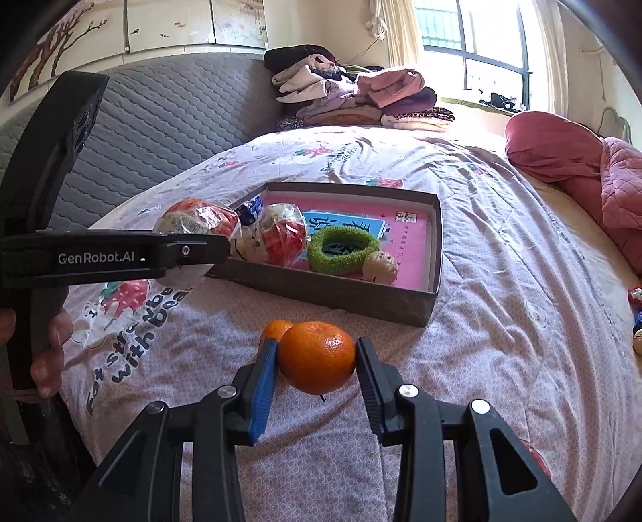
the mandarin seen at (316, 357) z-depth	104 millimeters
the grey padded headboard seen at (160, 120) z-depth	640 millimeters
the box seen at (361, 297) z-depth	200 millimeters
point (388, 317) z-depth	202 millimeters
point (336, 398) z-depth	157 millimeters
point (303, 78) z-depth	1007 millimeters
